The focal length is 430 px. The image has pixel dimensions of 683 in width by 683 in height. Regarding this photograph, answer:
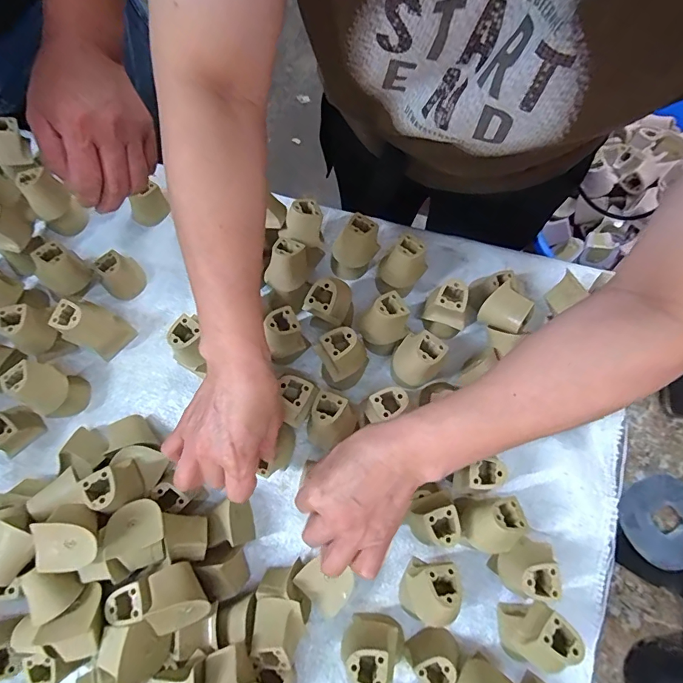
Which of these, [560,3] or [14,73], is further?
[14,73]

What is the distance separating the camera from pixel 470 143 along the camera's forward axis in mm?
311

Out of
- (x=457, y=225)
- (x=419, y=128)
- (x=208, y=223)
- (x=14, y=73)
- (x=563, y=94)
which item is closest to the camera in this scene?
(x=563, y=94)

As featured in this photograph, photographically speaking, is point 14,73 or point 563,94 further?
point 14,73

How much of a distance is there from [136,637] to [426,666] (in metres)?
0.23

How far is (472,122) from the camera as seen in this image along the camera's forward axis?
0.28m

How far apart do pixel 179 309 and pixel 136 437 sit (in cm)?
14.8

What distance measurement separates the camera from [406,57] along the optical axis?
0.869 feet

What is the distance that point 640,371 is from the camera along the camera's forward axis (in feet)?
0.81

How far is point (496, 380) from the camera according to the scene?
29.1 centimetres

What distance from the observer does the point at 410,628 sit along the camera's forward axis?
0.39m

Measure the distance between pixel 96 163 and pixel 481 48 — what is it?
0.31 m

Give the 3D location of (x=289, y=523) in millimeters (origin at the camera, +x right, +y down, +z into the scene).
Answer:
(-51, 177, 420)

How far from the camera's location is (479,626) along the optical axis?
1.284 feet

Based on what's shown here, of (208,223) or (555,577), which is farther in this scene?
(555,577)

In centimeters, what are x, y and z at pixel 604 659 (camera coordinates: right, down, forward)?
(23.4, 28.3, 38.5)

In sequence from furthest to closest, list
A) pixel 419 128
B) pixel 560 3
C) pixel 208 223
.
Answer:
1. pixel 419 128
2. pixel 208 223
3. pixel 560 3

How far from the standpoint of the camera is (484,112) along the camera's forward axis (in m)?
0.27

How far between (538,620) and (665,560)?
151 millimetres

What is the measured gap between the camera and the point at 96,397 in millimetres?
458

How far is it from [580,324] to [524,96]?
13.6cm

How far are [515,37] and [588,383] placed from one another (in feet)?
0.65

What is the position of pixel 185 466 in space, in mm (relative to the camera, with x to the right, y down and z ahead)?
(-123, 99, 341)
